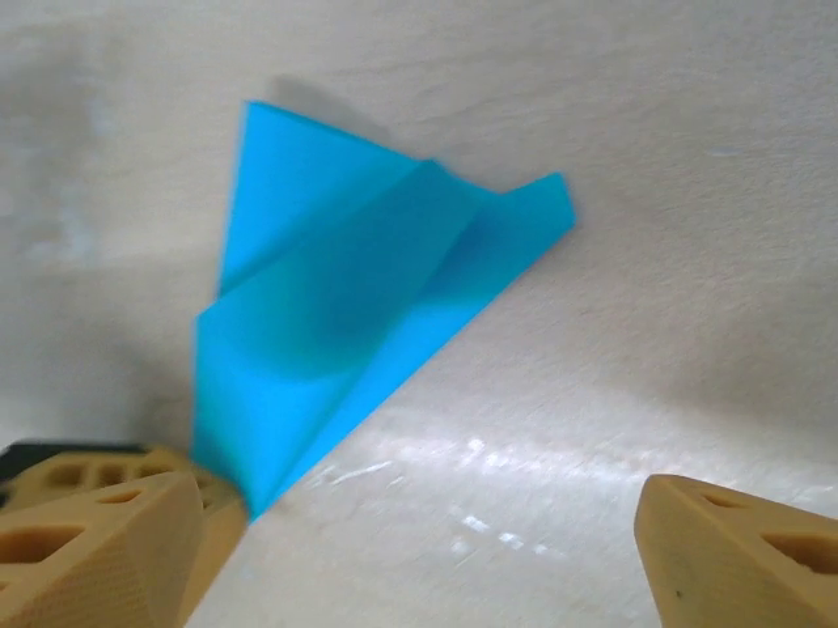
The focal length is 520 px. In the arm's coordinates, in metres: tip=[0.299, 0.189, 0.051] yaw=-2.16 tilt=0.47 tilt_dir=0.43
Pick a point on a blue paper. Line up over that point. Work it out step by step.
Blue paper: pixel (364, 254)
Where the gripper would land: (484, 410)
Gap right in the picture ≈ -0.027 m
Gap up in the picture ≈ 0.040 m
Picture right, in the arm's axes = (cos(yaw), sin(yaw)) = (cos(-2.16), sin(-2.16)) = (-0.556, -0.831)
Picture up, in the arm's axes = (-sin(yaw), cos(yaw)) = (0.831, -0.556)
Move = gap right × picture right + gap up × picture up = -0.027 × (-0.556, -0.831) + 0.040 × (0.831, -0.556) = (0.048, 0.000) m
New position = tip + move = (0.299, 0.189) + (0.048, 0.000) = (0.347, 0.189) m
Distance to move = √(0.048² + 0.000²) = 0.048 m
Lined up to begin with (within 0.02 m)? 0.048 ≥ 0.02, so no
